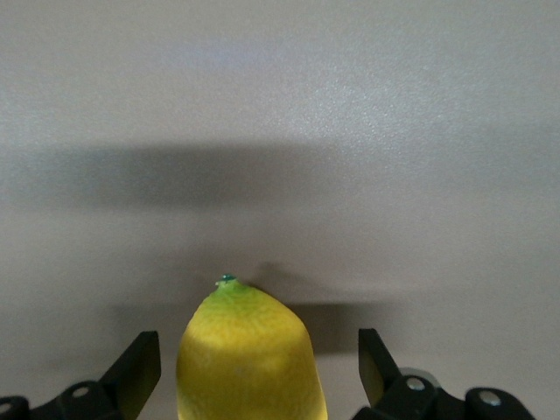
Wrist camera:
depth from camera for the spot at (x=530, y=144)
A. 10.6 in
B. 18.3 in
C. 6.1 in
C.
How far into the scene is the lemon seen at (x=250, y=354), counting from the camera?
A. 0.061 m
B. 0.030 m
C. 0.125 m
C.
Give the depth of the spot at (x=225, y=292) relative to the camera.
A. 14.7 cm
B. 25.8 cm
A.
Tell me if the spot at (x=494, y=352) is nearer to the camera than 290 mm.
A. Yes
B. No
A.
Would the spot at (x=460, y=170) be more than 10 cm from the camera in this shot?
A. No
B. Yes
B.
